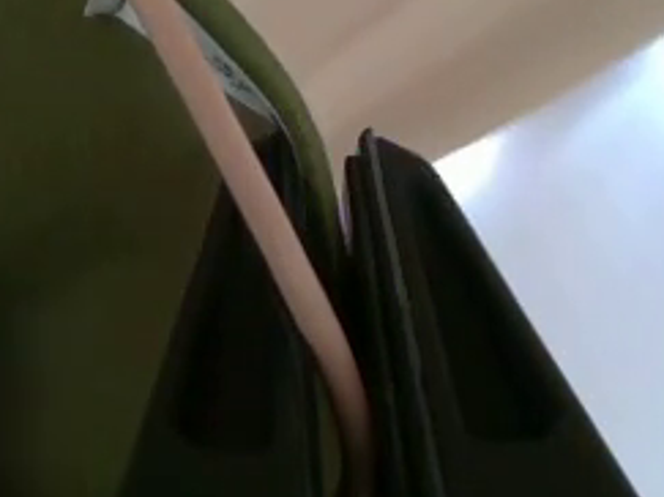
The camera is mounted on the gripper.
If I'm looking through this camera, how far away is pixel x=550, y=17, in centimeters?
82.1 cm
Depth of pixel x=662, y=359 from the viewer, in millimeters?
787 mm
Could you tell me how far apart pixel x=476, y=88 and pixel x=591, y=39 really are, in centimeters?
12.1 cm
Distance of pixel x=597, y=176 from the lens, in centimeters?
85.3 cm
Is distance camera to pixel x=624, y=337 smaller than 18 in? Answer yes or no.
no
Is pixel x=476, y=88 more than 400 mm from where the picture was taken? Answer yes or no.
yes
